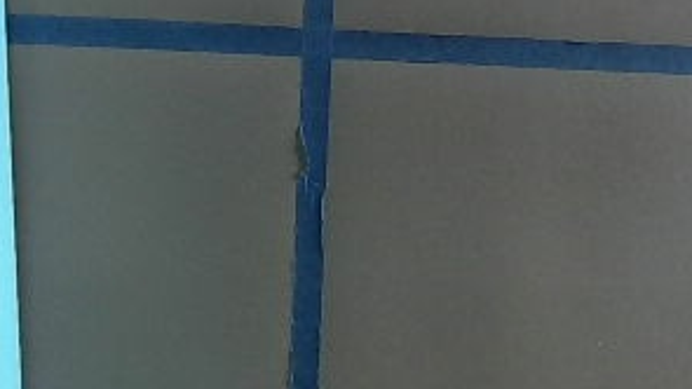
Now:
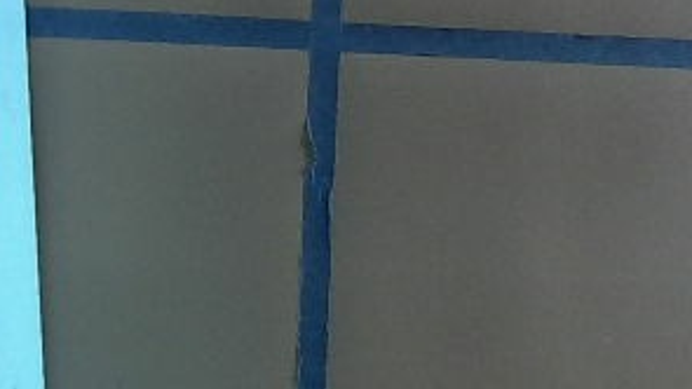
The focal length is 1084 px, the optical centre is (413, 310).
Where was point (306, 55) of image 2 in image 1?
[298, 61]
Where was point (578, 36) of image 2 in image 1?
[567, 42]
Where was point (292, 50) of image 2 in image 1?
[284, 57]
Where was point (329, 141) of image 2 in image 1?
[322, 147]
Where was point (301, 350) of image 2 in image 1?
[294, 353]
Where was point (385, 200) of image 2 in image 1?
[378, 204]
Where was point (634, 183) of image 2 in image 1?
[624, 188]
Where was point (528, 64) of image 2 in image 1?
[519, 70]
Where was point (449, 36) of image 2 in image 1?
[440, 42]
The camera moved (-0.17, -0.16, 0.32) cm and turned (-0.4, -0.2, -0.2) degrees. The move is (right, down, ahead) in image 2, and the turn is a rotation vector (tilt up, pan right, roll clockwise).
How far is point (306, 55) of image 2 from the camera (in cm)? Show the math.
In image 1: (298, 61)
Lens distortion: small
With the camera's turn undone = (298, 61) rotated by (0.4, 0.2, 0.2) degrees = (303, 53)
Disparity in x = 303 − 306 = -3 px, too small to triangulate
Estimated depth ≈ 36.9 cm
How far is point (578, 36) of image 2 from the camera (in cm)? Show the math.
In image 1: (567, 42)
Lens distortion: small
With the camera's turn undone = (567, 42) rotated by (0.4, 0.2, 0.2) degrees = (572, 34)
Disparity in x = 572 − 578 = -6 px, too small to triangulate
Estimated depth ≈ 37.5 cm
